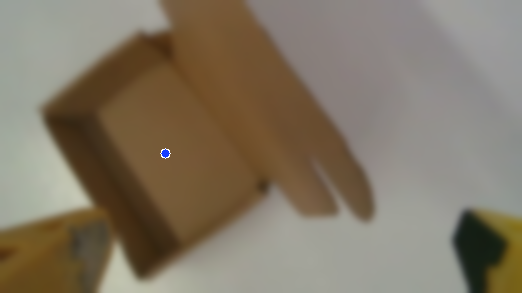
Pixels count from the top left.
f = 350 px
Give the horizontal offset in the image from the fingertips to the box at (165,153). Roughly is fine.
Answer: left: 10 centimetres
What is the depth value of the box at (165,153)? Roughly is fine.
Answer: 29 centimetres
